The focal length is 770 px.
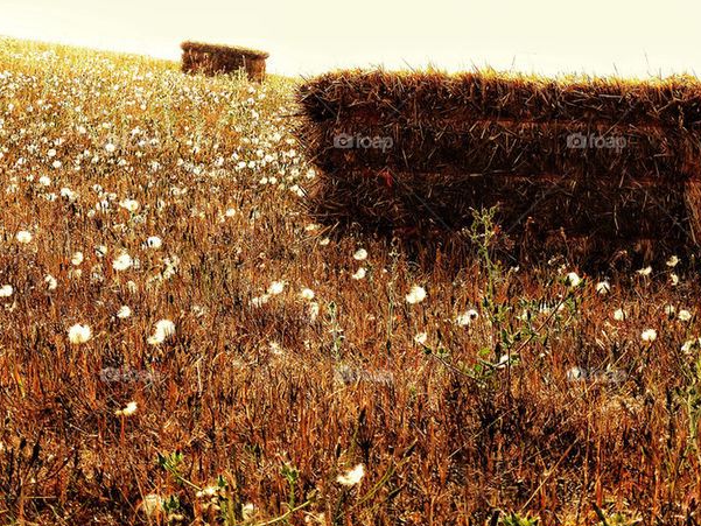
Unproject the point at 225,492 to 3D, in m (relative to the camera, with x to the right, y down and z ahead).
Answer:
(-0.37, 0.67, 2.29)

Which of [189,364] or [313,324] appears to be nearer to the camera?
[189,364]

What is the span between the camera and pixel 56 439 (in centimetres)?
325

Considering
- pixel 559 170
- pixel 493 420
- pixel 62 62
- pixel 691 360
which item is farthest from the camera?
pixel 62 62

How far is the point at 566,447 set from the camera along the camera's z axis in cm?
317

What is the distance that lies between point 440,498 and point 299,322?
1.97 meters

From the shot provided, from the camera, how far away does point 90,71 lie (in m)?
16.4

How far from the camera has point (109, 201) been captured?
719cm

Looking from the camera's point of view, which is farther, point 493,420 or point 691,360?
point 691,360

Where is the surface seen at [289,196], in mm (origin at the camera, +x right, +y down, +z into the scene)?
(-646, -711, 8143)

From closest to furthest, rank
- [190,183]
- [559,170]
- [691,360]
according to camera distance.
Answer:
[691,360], [559,170], [190,183]

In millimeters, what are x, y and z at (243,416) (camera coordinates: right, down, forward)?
(-451, 643, 3270)

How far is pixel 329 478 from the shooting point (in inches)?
108

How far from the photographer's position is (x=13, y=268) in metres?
5.13

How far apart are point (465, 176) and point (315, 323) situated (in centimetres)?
251

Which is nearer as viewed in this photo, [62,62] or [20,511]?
[20,511]

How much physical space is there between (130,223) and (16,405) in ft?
8.43

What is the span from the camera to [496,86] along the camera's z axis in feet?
20.2

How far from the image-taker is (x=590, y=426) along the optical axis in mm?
3229

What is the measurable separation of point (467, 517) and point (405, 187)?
423 centimetres

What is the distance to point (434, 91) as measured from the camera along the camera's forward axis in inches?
247

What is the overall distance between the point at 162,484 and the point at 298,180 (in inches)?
237

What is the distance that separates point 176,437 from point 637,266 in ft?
14.7
